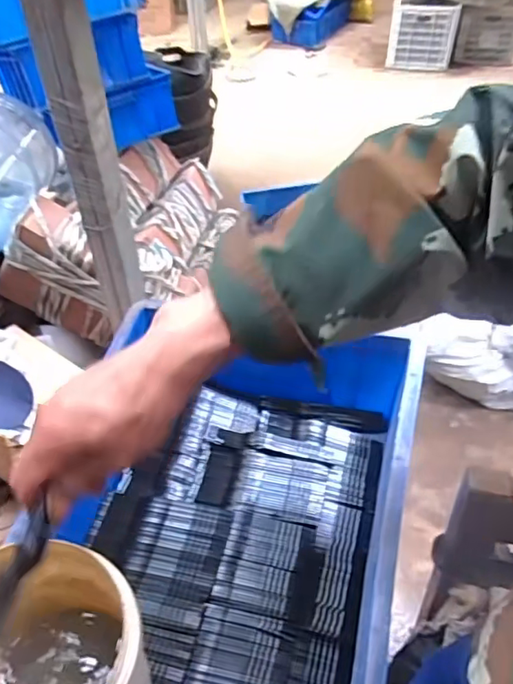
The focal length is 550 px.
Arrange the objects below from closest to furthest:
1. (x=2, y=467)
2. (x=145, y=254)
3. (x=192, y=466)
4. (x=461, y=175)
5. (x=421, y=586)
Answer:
(x=461, y=175) < (x=192, y=466) < (x=421, y=586) < (x=2, y=467) < (x=145, y=254)

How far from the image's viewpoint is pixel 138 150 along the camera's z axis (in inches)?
74.30

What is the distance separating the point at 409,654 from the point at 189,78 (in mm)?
2239

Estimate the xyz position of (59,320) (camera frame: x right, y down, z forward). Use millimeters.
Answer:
(-602, -59, 1670)

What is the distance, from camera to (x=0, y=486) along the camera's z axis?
148.1 cm

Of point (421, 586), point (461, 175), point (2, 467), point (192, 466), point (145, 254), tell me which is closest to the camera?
point (461, 175)

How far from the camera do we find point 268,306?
31.6cm

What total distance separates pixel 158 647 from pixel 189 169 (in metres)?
1.783

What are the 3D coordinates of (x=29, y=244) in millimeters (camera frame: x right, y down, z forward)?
(-606, -251, 1488)

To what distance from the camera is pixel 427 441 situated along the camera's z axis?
5.073 ft

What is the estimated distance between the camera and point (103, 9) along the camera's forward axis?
59.24 inches

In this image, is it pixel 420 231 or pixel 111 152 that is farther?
pixel 111 152

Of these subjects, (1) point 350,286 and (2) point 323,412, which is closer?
(1) point 350,286

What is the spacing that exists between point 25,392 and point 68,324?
37.2cm

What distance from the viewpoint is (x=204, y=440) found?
0.687 m

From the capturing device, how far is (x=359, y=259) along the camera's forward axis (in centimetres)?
31.5

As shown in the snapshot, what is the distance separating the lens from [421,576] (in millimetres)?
1251

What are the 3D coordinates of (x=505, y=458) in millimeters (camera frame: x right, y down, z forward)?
(682, 328, 1527)

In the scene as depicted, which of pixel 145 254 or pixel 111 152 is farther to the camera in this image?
pixel 145 254

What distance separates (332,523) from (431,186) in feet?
1.330

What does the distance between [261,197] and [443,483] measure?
4.880 ft

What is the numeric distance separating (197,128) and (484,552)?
7.704 feet

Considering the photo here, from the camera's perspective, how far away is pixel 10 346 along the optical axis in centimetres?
134.2
